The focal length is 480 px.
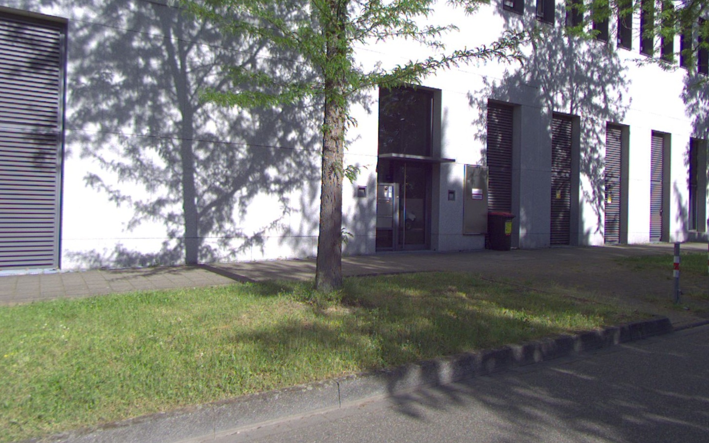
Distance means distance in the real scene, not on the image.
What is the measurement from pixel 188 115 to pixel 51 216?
308 cm

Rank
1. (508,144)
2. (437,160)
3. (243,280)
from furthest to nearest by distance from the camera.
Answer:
(508,144)
(437,160)
(243,280)

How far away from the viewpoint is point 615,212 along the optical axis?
1869cm

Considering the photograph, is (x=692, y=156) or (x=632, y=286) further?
(x=692, y=156)

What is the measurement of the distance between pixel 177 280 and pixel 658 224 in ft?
65.1

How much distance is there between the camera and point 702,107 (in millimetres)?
21693

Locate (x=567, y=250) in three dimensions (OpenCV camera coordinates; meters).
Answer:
(5.79, 0.73, 13.67)

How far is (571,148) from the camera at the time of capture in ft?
55.3

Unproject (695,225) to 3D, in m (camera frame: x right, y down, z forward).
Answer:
(14.76, 0.15, 22.02)

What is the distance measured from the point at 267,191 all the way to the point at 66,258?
4.06m

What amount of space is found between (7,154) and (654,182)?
2182 centimetres

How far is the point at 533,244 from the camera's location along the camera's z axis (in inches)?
587

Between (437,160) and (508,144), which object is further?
(508,144)

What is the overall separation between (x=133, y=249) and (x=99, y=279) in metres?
1.84

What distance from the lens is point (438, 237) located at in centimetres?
1341

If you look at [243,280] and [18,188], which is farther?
[18,188]

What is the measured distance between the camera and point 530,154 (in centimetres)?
1539

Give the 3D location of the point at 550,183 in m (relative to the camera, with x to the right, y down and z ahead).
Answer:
(6.50, -1.24, 16.48)

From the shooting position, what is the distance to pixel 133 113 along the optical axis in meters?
8.84

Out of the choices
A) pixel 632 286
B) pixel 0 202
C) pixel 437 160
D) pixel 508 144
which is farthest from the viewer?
pixel 508 144

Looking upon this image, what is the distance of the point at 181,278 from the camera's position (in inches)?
300

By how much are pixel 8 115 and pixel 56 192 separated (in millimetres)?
1498

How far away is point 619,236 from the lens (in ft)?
61.3
